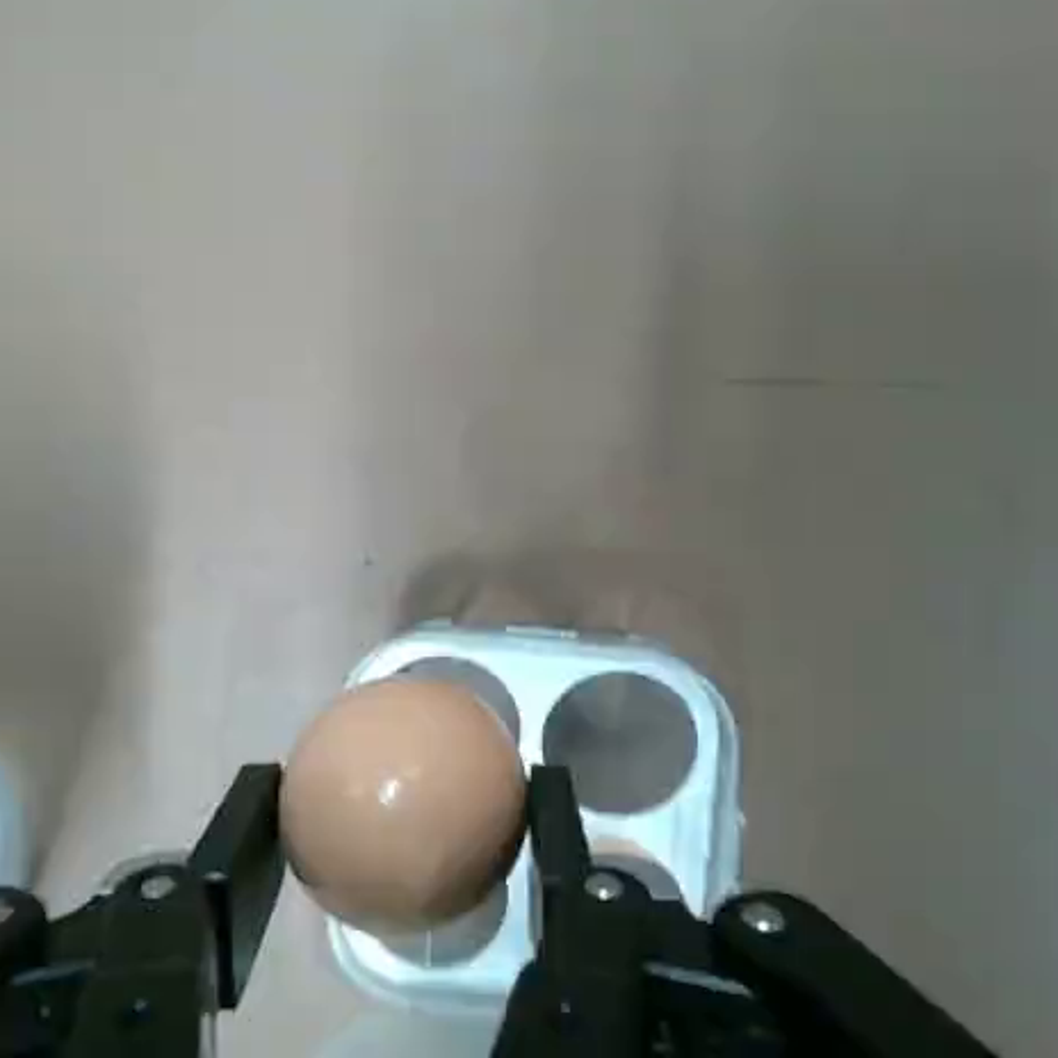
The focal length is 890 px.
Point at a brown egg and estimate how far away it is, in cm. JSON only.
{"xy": [402, 778], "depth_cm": 14.0}
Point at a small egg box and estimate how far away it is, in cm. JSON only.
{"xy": [600, 705], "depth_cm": 24.8}
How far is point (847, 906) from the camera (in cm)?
26.3
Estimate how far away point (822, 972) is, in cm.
9.1
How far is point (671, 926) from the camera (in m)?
0.106
